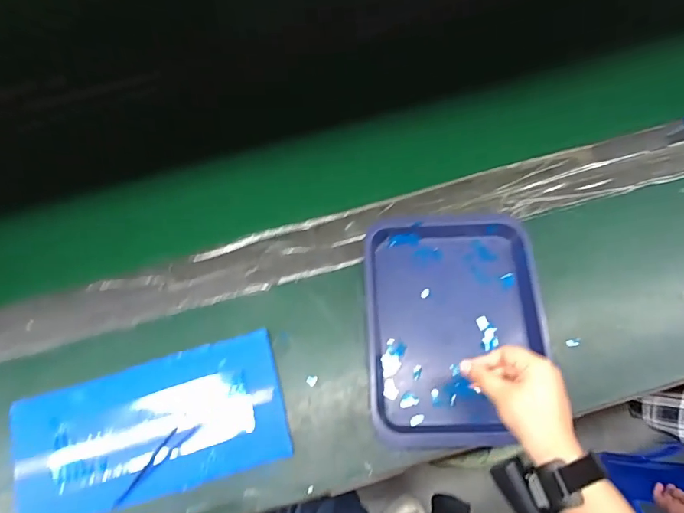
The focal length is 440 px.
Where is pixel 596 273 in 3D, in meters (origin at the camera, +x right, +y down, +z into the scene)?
(0.344, 0.023, 0.602)

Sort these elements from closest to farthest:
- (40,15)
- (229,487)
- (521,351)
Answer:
1. (521,351)
2. (229,487)
3. (40,15)

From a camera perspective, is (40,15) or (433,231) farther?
(40,15)

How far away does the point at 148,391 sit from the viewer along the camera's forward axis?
566 mm

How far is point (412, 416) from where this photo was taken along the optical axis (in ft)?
1.780

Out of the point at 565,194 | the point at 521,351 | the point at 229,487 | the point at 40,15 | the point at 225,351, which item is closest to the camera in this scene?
the point at 521,351

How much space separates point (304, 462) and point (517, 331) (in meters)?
0.312

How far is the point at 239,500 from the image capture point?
0.520 m

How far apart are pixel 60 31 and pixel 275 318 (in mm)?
790

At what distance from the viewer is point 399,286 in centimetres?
59.8

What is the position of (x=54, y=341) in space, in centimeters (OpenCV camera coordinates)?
(-39.6, 11.8, 61.3)

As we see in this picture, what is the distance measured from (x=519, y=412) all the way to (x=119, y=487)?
0.455 metres

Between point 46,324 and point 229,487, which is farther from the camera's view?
point 46,324

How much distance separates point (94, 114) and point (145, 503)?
0.916 meters

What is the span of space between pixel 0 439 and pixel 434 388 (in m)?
0.559

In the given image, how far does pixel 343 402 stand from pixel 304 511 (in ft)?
0.412

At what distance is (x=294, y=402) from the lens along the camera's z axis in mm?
554

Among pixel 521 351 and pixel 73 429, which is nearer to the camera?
pixel 521 351

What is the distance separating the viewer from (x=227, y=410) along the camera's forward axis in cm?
54.3

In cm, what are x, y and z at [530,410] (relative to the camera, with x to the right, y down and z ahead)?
(16.9, 13.8, 39.9)

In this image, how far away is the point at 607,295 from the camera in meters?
0.594

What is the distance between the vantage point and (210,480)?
1.737ft

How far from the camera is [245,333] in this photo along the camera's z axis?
0.587m
